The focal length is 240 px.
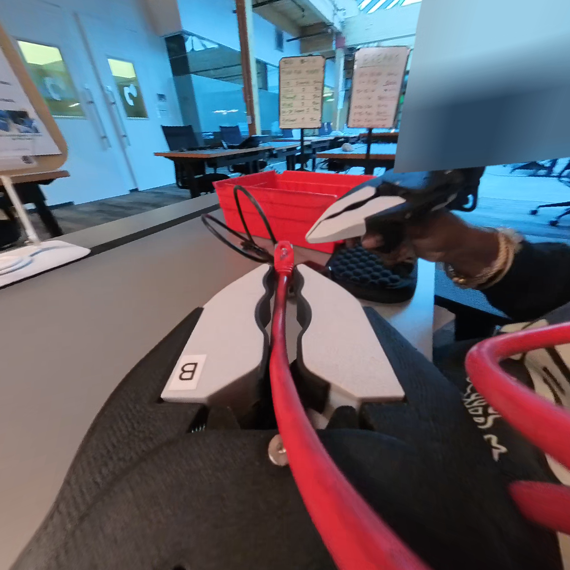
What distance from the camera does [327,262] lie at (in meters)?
0.366

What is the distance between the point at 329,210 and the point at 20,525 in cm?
30.9

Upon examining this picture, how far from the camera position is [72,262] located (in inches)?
16.80

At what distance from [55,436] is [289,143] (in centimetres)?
423.3

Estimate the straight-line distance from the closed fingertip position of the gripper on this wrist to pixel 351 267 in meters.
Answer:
0.220

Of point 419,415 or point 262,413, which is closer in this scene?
point 419,415

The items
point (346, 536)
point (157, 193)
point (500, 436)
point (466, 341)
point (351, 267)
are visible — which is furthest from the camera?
point (157, 193)

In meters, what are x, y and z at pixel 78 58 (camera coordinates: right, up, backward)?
(-3.011, 3.300, -3.482)

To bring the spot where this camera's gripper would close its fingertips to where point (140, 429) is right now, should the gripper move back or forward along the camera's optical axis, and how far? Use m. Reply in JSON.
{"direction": "back", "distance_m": 0.087}

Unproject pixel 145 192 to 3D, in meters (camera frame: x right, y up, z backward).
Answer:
(-2.639, 1.751, -4.527)

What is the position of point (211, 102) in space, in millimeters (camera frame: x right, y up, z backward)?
(-1528, 3814, -4992)

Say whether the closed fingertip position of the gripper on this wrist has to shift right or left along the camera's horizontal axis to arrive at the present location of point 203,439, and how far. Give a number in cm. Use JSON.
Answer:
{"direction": "left", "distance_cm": 1.7}

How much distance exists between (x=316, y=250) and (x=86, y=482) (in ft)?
1.362

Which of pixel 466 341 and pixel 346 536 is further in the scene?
pixel 466 341

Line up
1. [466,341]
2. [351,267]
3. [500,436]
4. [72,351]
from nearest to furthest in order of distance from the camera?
[500,436], [72,351], [466,341], [351,267]

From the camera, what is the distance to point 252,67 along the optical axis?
3.954 metres

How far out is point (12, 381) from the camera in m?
0.218

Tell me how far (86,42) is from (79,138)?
1348 mm

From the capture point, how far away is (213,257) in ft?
1.404

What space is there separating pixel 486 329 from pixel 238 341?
0.449 m

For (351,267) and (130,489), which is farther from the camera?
(351,267)

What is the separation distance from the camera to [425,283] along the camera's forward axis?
33.5 cm

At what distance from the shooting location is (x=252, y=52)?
152.11 inches

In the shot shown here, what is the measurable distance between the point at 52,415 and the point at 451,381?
349mm

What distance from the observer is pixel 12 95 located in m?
0.373

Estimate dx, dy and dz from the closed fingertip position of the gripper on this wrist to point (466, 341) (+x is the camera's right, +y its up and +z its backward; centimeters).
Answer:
(21.1, -7.5, -13.4)

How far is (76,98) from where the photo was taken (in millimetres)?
3563
